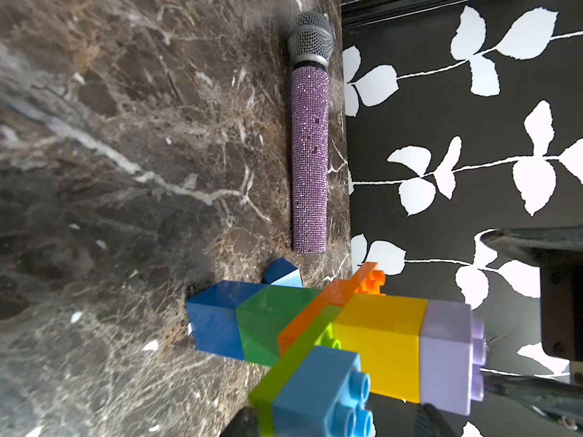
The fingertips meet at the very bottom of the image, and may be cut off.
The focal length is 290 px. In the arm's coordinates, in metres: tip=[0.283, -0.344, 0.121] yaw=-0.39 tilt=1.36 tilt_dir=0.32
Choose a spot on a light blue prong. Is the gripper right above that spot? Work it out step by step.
Light blue prong: at (345, 424)
Going straight down, the gripper lands at: (92, 395)
Gap right in the image ~ -0.008 m (as if seen from straight overhead; perspective puts the point's pixel right of the landing spot)
Gap up in the image ~ 0.000 m
Image right, in the arm's axes = (cos(yaw), sin(yaw)) = (cos(-0.39), sin(-0.39)) = (0.925, -0.380)
Image up, in the arm's axes = (-sin(yaw), cos(yaw)) = (0.380, 0.925)
Move = gap right * image right + gap up * image up = -0.008 * (0.925, -0.380) + 0.000 * (0.380, 0.925) = (-0.007, 0.003) m
Goal = tip + move = (0.283, -0.344) + (-0.007, 0.003) = (0.276, -0.341) m
Length of the move = sqrt((-0.007)**2 + 0.003**2) = 0.008 m
Lined up (within 0.02 m)? 0.008 < 0.02, so yes
